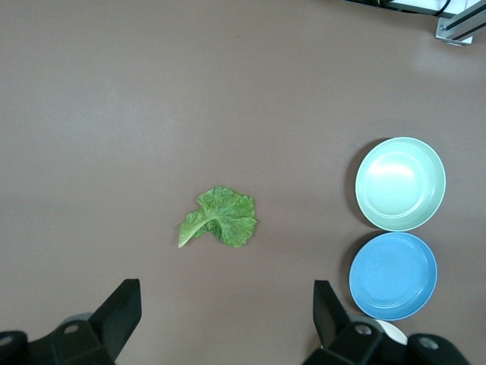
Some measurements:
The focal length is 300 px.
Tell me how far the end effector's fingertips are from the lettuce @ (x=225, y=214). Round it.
17 in.
